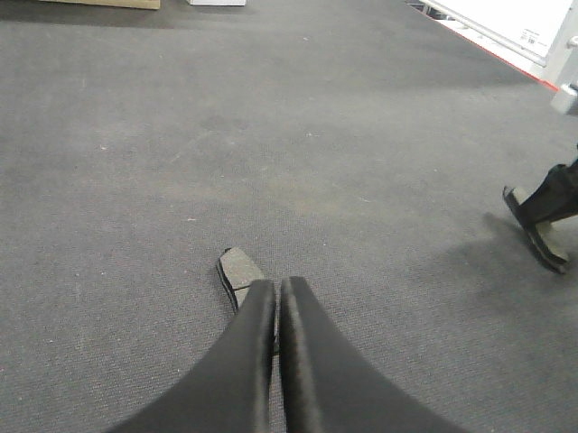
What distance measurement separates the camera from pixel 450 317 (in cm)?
41.5

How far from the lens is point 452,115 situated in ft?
2.515

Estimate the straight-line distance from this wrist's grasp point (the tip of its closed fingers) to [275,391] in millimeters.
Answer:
246

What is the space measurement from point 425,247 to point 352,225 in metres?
0.082

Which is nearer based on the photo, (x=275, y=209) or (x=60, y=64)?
(x=275, y=209)

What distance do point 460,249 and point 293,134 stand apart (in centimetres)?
27.4

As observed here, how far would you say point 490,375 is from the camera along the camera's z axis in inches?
14.72

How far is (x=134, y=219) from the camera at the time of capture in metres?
0.456

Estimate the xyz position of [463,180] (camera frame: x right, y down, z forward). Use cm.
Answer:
(25.2, -2.0, 60.5)

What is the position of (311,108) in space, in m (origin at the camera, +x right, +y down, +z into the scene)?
(0.054, -0.140, 0.716)

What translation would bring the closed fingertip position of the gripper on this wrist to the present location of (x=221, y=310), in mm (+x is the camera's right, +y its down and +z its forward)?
(-48, 69, 264)

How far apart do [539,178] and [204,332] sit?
531 mm

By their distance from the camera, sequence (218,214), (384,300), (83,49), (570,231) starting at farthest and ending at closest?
(83,49) → (570,231) → (218,214) → (384,300)

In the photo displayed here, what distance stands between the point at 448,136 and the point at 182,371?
0.548 m

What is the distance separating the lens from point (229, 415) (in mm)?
61

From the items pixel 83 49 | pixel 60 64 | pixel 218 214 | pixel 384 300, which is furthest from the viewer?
pixel 83 49

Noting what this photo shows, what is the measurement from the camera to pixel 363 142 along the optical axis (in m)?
0.652

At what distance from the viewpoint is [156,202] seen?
0.482 metres

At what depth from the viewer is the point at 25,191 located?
466 mm

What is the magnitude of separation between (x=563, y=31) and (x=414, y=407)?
44.53 inches

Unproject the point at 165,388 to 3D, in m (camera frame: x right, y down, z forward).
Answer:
(-0.081, 0.140, 0.325)

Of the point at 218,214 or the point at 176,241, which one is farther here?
the point at 218,214

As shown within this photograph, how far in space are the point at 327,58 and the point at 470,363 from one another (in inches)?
26.75

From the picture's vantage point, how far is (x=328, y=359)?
7.8 cm

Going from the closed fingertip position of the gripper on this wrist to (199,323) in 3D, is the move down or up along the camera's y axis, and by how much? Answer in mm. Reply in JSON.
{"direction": "down", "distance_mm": 76}

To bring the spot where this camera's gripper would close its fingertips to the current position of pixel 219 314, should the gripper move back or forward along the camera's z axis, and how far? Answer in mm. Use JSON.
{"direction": "forward", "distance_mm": 260}
